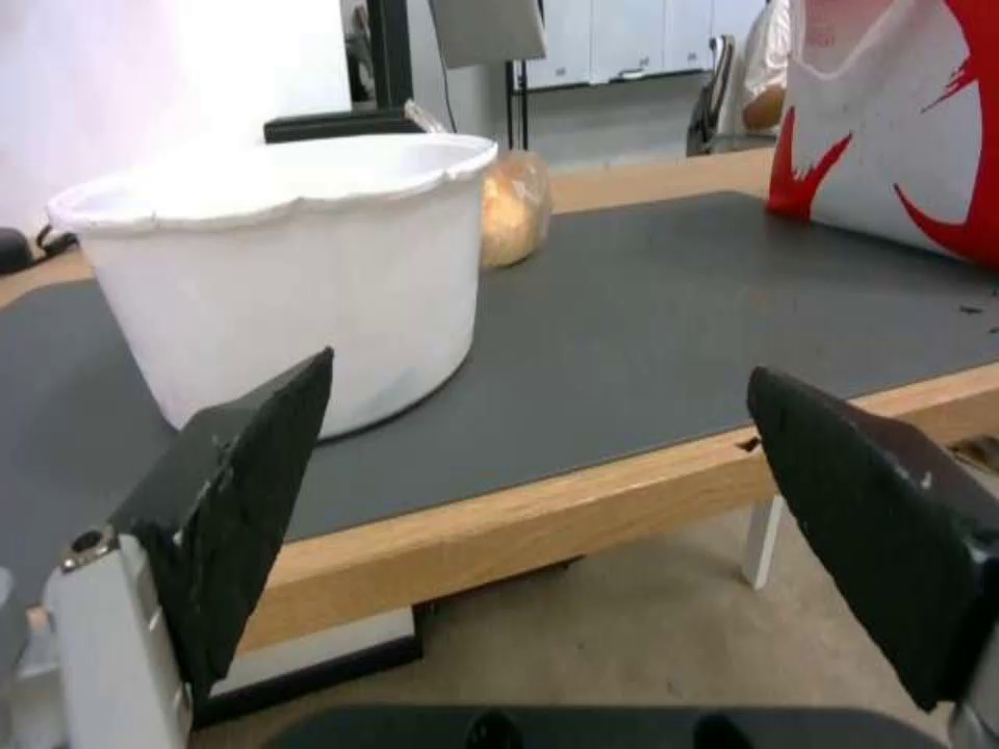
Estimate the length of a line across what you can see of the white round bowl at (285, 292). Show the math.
True size ≈ 17.9 cm
Edge pixels: (109, 306), (477, 277)
Apparent size = √((477 − 109)² + (306 − 277)²) = 369 px
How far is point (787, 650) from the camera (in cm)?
102.7
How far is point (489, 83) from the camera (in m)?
2.748
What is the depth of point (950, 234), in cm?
36.3
